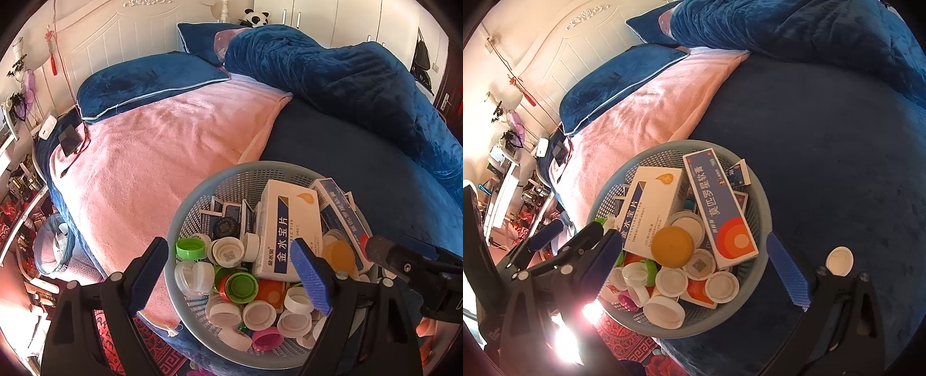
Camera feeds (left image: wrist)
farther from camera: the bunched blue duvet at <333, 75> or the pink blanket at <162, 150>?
the bunched blue duvet
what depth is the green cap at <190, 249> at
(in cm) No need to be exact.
approximately 16 cm
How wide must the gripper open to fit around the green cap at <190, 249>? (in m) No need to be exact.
approximately 0.03 m
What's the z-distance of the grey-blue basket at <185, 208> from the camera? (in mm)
approximately 201 mm
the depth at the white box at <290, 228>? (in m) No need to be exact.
approximately 0.16 m
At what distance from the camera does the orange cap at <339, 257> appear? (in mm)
approximately 134 mm
